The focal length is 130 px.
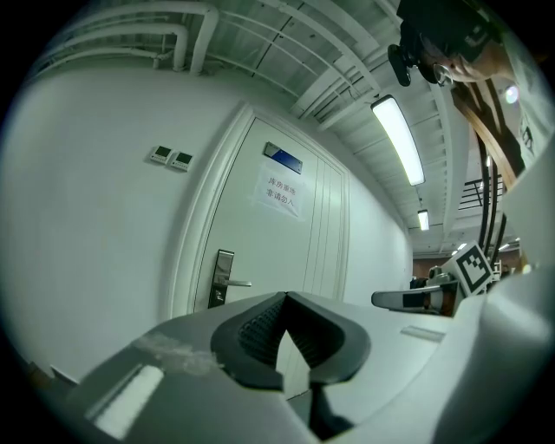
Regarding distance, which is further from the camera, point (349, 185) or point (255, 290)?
point (349, 185)

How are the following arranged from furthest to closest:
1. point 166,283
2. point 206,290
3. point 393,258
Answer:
point 393,258 > point 206,290 > point 166,283

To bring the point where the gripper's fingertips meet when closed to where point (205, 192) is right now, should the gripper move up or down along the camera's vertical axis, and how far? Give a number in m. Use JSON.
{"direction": "up", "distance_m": 0.193}

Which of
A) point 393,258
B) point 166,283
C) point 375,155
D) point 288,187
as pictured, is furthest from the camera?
point 393,258

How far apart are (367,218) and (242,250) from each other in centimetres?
124.1

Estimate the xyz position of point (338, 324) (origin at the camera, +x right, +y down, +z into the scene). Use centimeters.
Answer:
(2.8, 4.8, 5.0)

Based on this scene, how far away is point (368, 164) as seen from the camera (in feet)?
4.504

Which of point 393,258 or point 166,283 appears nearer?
point 166,283

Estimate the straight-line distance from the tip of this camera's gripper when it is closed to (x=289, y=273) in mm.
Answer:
627

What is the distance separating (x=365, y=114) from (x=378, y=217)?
44.35 inches

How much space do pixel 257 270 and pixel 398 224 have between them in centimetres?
255.5

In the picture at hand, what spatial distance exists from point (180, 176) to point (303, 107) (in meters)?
1.005

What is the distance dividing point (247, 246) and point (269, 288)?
0.243 metres

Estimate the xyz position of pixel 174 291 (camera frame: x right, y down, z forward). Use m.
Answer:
(-0.423, 0.276, 0.409)

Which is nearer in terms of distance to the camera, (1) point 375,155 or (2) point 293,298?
(2) point 293,298

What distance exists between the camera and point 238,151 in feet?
2.111

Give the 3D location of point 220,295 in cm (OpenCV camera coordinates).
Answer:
(-26.4, 32.1, 51.4)

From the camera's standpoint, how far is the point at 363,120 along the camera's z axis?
0.919m

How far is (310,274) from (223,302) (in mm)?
513

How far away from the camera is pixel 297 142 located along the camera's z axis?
0.869 meters

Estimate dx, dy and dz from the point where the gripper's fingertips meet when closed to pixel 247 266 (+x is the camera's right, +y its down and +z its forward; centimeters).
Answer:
(-16.0, 15.1, 48.4)

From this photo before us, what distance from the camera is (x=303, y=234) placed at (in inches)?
30.59

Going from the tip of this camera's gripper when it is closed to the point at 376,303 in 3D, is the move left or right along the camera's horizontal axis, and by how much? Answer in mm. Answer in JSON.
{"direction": "right", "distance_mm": 151}

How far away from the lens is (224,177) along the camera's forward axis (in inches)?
23.16

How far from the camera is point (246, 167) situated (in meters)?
0.655

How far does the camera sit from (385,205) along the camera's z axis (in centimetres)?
158.8

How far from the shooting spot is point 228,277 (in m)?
0.543
